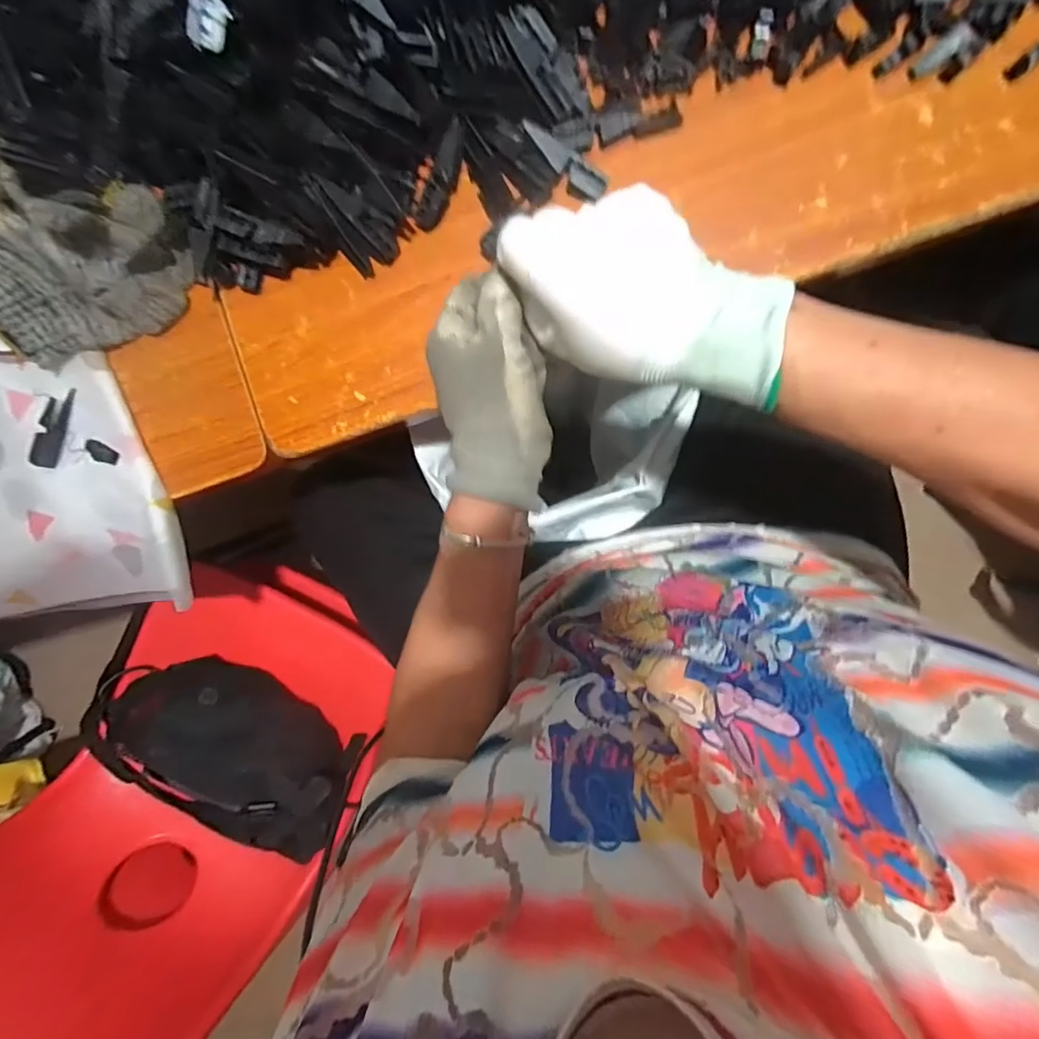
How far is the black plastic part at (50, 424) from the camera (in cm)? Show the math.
Edges: (70, 389), (46, 468)
Real size ≈ 6.6 cm
Apparent size = √((70 - 46)² + (468 - 389)²) = 83 px
Focal length ≈ 530 px
Distance from the camera = focal length · real size / apparent size = 530 · 6.6 / 83 = 42.1 cm
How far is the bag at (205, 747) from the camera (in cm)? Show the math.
Edges: (100, 687), (342, 808)
Real size ≈ 30.2 cm
Apparent size = √((342 - 100)² + (808 - 687)²) = 271 px
Distance from the camera = focal length · real size / apparent size = 530 · 30.2 / 271 = 59.1 cm
